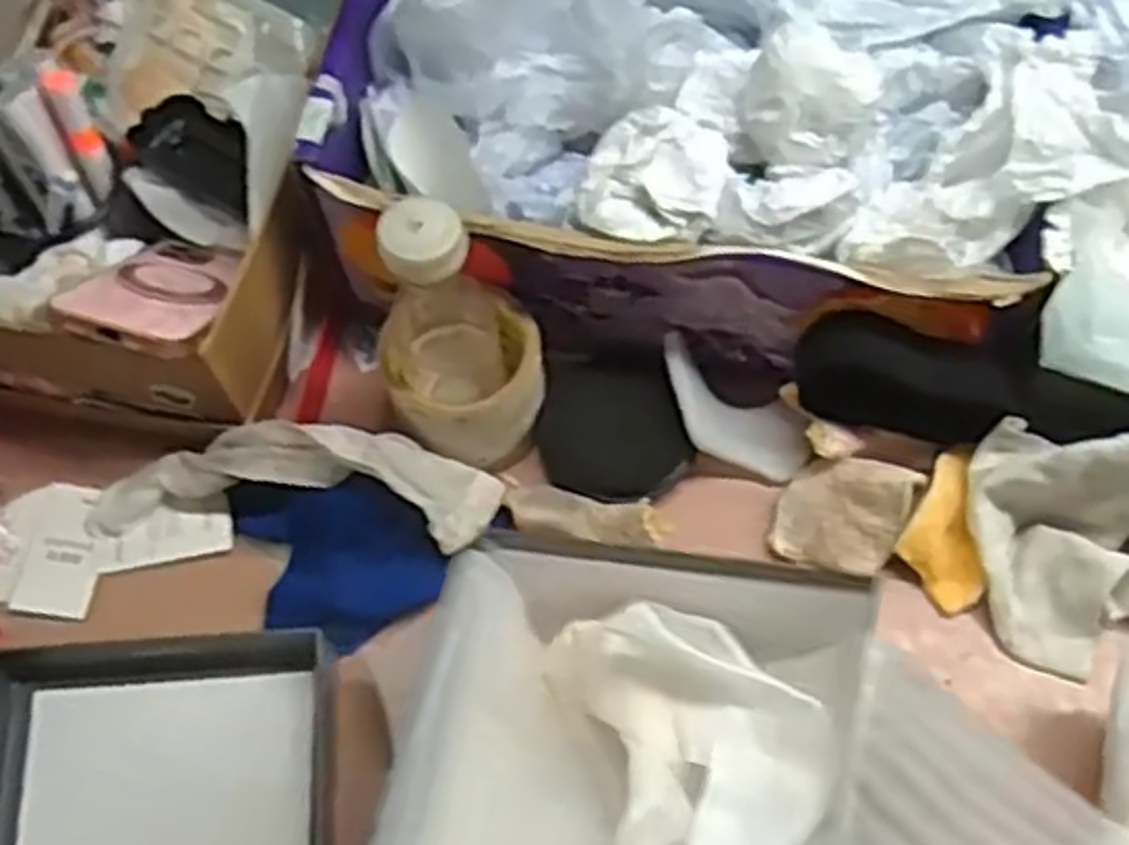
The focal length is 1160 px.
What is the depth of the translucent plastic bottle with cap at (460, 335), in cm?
62.1
